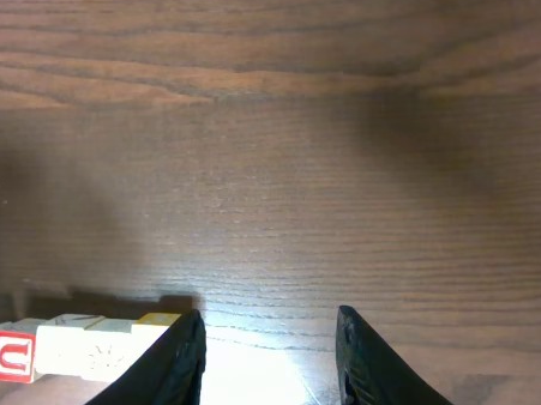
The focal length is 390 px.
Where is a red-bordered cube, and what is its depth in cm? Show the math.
Location: (11, 354)
Endpoints: (10, 381), (15, 332)
Size in the image = sqrt((15 - 10)^2 + (381 - 332)^2) = 49 px
Actual size: about 2.9 cm
Depth = focal length * actual size / size in the image = 390 * 2.9 / 49 = 23.1 cm
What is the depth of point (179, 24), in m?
0.273
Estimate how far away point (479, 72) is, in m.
0.253
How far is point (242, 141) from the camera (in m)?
0.265
